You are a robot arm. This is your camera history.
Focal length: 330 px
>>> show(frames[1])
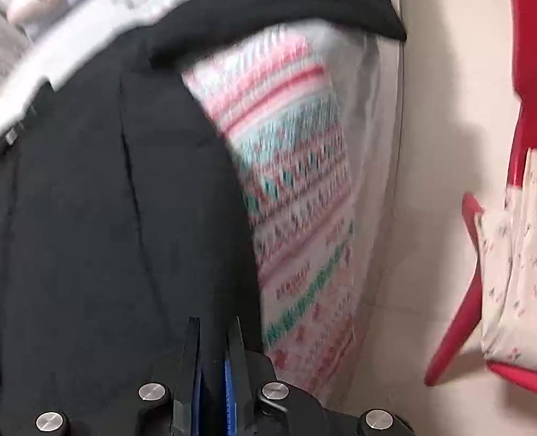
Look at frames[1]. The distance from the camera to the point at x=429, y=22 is eighty-three centimetres.
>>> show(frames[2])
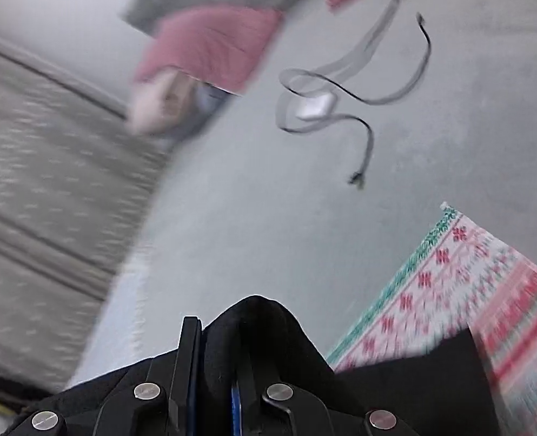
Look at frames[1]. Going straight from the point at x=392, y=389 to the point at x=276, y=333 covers forty-three centimetres.
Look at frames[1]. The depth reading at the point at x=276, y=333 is twenty-two centimetres.
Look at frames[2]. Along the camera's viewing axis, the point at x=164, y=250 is ninety-seven centimetres out.
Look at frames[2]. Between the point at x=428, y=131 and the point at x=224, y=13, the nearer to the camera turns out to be the point at x=428, y=131.
